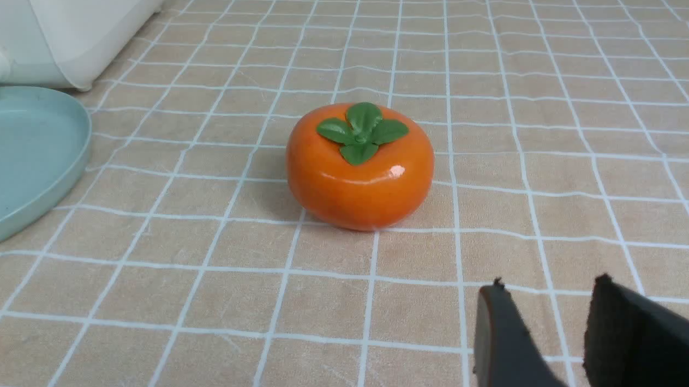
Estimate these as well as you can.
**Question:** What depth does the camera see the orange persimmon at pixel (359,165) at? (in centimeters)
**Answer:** 26.9 cm.

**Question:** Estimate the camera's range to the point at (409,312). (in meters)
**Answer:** 0.258 m.

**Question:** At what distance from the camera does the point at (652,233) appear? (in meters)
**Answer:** 0.292 m.

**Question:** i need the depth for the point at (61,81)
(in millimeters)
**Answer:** 407 mm.

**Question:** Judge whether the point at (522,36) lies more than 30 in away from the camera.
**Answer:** No.

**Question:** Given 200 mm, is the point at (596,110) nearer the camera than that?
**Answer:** No.

